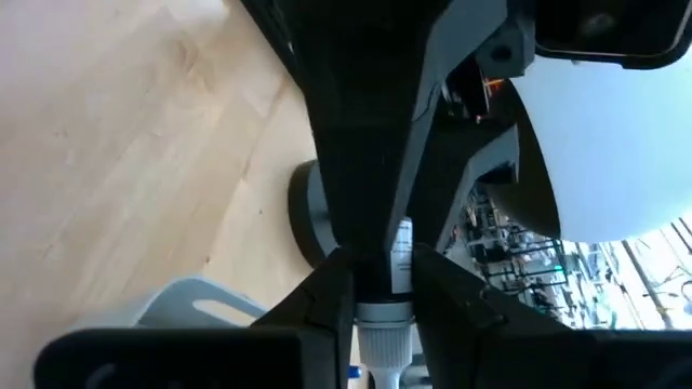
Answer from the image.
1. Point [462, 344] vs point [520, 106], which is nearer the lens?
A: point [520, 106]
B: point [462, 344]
B
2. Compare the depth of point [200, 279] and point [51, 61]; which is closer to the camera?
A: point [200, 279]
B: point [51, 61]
A
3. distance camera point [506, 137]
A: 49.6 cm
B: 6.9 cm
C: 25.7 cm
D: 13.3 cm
D
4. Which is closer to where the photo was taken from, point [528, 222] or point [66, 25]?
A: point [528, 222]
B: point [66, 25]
B
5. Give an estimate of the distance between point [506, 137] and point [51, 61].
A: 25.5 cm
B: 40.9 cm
A
